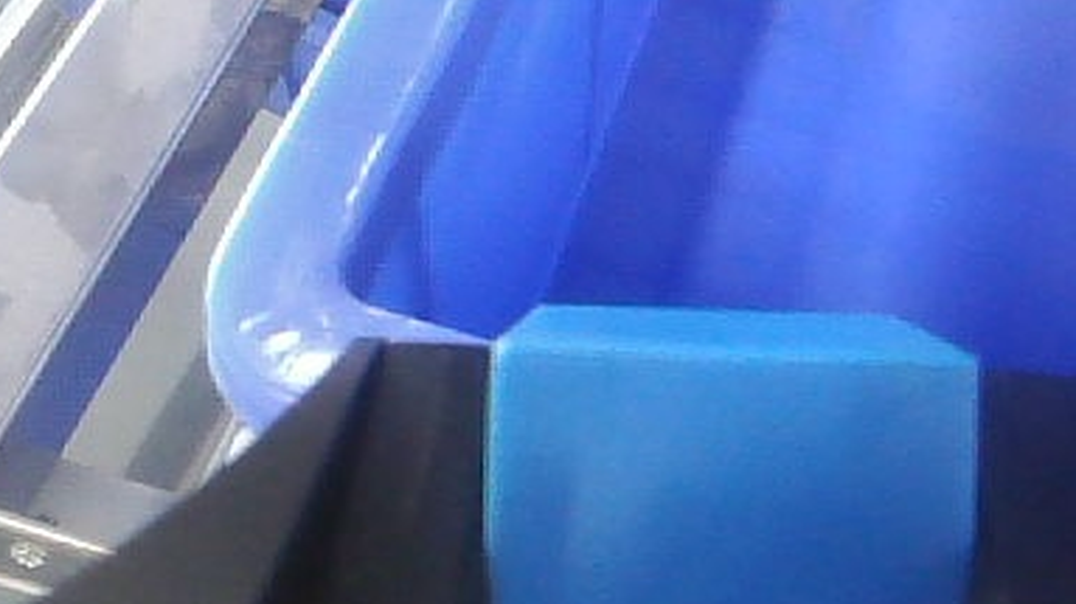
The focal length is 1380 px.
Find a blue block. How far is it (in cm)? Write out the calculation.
Pixel: (731, 507)
Endpoints: (494, 573), (965, 585)
Size in pixels = √((965 − 494)² + (585 − 573)²) = 471 px
Real size ≈ 3.3 cm
Depth = focal length × real size ÷ size in pixels = 1380 × 3.3 ÷ 471 = 9.7 cm
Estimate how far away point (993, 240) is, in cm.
40.3
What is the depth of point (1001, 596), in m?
0.09
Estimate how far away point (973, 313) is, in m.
0.39
